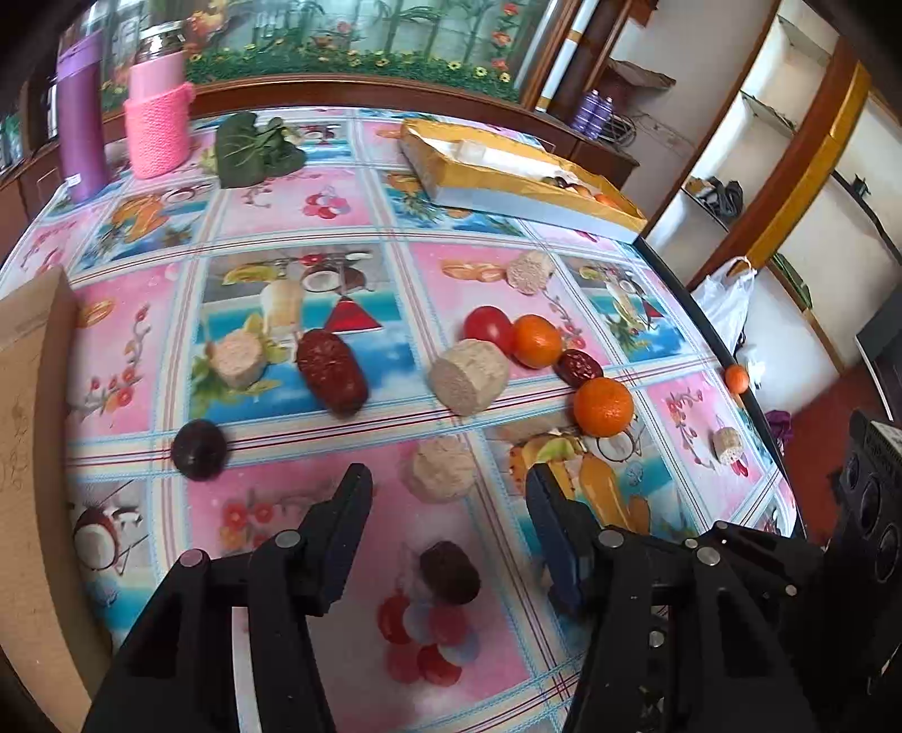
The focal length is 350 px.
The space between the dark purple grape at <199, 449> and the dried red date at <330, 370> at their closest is 4 cm.
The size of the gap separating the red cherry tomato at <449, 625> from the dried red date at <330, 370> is 9 cm.
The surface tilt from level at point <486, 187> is 82 degrees.
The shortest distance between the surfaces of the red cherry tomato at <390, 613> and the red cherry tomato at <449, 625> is 1 cm.
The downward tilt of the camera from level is 50 degrees.
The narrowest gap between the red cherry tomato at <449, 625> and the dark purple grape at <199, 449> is 10 cm.
